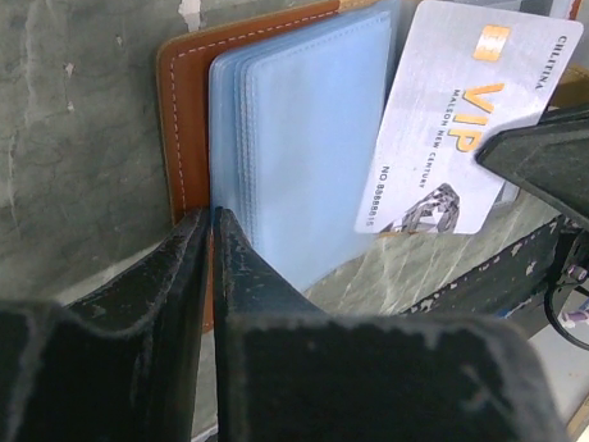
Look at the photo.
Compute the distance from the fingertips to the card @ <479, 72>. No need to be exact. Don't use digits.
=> four inches
